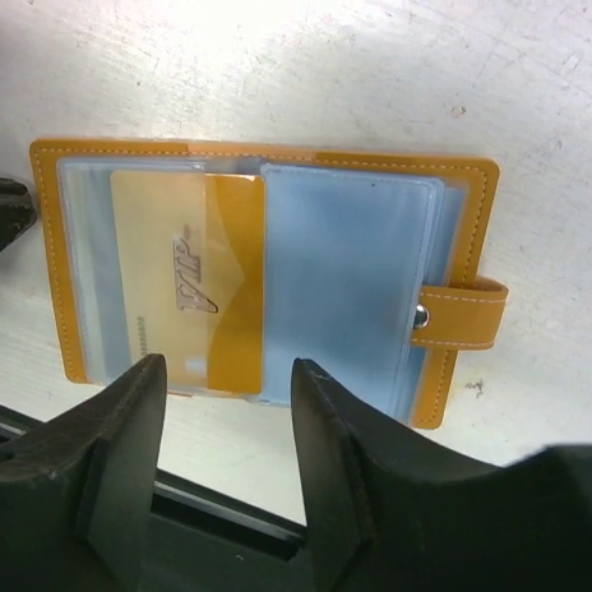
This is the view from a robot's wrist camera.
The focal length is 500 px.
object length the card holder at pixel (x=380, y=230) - 16.6 centimetres
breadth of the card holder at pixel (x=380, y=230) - 9.6 centimetres
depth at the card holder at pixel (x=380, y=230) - 16.4 centimetres
